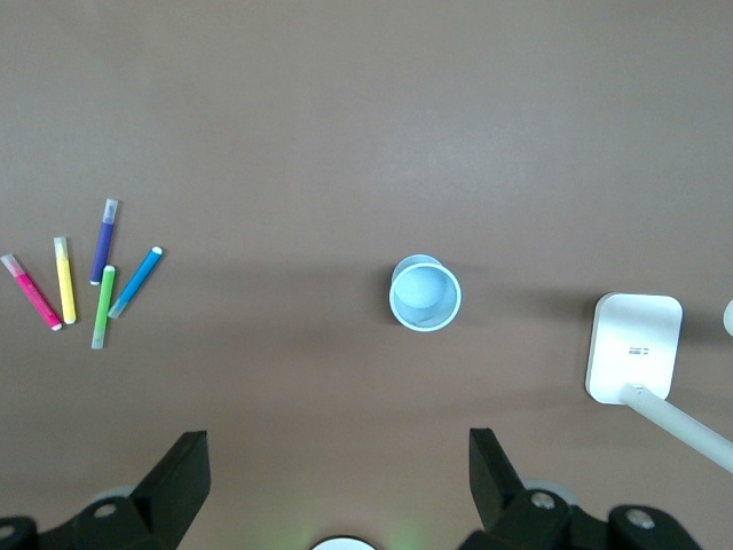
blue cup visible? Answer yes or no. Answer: Yes.
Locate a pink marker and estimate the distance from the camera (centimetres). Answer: [31, 292], 66.4 cm
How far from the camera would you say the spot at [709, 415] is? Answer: 66.9 cm.
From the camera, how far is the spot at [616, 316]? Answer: 63.3 cm.
